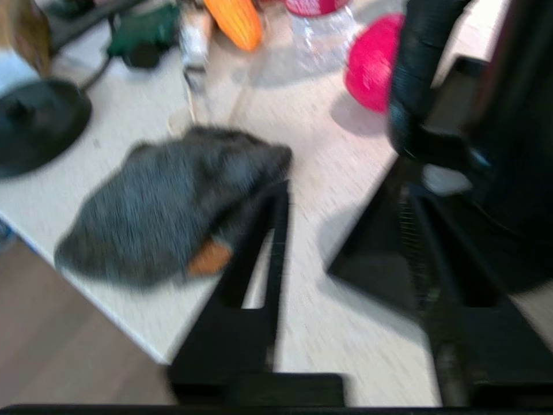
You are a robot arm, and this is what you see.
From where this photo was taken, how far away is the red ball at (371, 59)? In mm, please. ~292 mm.
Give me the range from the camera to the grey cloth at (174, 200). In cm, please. ~27.8 cm.
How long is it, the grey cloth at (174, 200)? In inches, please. ~6.3 in.
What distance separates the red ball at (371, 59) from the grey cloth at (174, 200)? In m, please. ~0.186 m.
